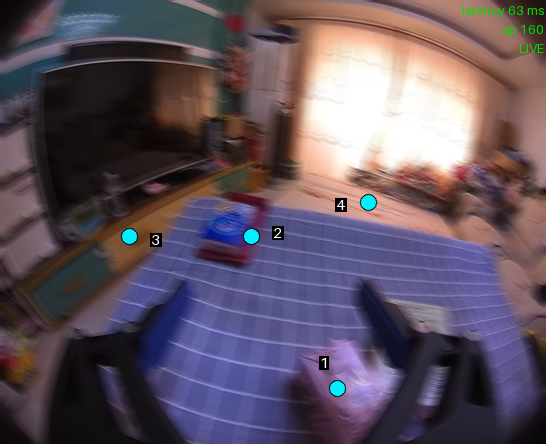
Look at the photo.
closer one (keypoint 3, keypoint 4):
keypoint 3
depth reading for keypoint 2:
278mm
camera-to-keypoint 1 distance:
93mm
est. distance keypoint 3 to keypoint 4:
1907mm
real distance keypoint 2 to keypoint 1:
212mm
